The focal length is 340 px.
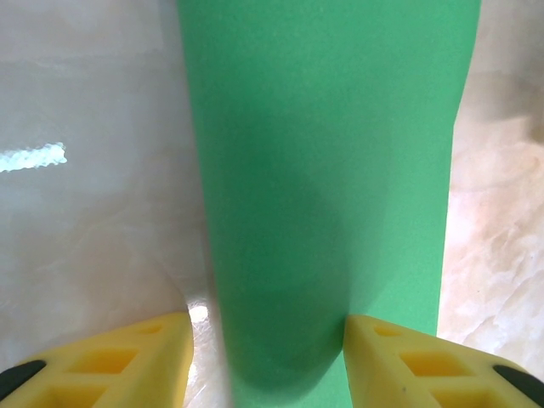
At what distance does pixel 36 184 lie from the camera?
0.070 metres

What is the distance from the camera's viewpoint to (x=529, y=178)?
131 millimetres

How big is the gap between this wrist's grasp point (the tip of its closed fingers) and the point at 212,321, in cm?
1.6

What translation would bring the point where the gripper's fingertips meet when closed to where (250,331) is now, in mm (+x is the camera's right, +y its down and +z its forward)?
(-5, 1, 2)

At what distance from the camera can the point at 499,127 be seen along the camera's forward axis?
0.384 feet

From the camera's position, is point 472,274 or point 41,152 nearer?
point 41,152

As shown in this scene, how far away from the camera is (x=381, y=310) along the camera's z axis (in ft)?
0.361

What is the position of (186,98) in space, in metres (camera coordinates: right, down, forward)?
(-0.018, -0.025, 0.076)

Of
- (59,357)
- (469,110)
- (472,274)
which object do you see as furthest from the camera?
(472,274)

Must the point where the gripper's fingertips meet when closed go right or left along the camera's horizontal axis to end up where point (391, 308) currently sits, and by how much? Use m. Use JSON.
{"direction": "right", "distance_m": 0.041}

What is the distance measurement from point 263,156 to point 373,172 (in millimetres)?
33

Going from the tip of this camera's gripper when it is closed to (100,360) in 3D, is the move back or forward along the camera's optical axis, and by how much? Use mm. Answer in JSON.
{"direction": "back", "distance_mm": 22}

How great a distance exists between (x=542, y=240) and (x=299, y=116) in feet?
0.444

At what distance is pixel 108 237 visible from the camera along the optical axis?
3.08 inches

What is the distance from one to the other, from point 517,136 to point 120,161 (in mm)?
134

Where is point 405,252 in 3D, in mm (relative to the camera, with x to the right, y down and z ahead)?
(45, 15, 108)

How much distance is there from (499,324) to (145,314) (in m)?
0.154

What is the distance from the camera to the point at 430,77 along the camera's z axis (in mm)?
94

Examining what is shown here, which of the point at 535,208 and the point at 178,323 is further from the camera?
the point at 535,208

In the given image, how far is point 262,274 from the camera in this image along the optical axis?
0.091 metres

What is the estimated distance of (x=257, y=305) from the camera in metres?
0.094

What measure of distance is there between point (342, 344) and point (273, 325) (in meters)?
0.026

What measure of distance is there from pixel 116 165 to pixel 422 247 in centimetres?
9.6

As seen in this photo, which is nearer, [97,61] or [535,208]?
[97,61]

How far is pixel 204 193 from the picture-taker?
0.274 ft

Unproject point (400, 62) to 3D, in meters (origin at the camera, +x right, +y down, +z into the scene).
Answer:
(0.035, -0.038, 0.088)

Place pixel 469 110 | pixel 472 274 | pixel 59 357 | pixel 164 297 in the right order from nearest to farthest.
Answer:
pixel 59 357 < pixel 164 297 < pixel 469 110 < pixel 472 274
